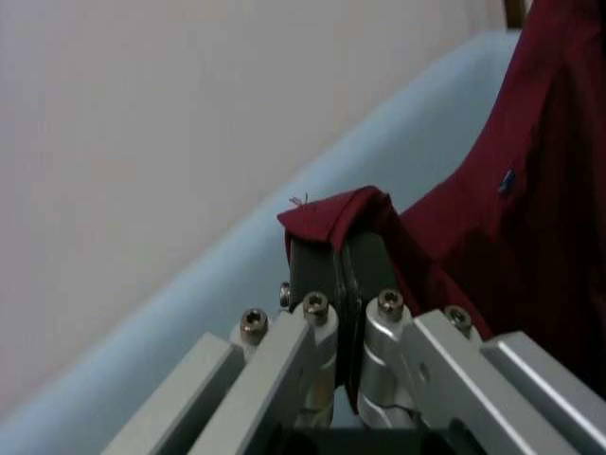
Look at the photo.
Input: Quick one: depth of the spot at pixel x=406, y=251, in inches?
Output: 5.7in
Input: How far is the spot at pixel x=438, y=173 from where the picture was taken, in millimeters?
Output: 650mm
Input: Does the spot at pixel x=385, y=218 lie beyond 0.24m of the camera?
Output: No
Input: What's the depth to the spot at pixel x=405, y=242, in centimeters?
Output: 14.5cm
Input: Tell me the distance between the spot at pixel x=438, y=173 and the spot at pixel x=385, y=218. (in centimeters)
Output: 57.8cm
